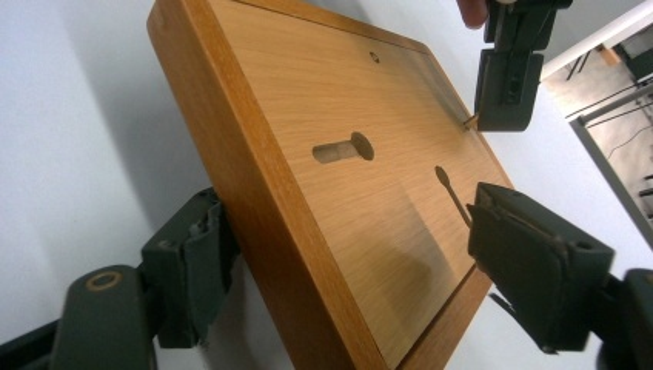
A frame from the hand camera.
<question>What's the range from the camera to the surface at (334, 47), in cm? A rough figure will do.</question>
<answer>Close to 11 centimeters.</answer>
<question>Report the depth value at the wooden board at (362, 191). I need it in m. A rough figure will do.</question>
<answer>Around 0.09 meters.</answer>
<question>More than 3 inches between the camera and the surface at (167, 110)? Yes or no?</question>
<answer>Yes</answer>
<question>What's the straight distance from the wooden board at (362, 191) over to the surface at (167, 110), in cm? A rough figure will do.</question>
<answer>8 centimeters or so.</answer>
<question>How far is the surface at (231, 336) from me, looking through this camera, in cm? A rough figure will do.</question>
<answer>10 centimeters or so.</answer>
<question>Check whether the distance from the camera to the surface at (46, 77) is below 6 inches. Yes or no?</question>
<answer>Yes</answer>
